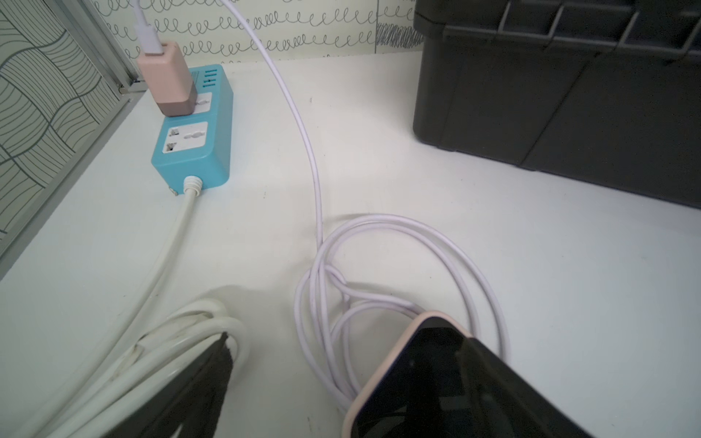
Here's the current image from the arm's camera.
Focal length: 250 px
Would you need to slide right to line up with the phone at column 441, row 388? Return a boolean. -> True
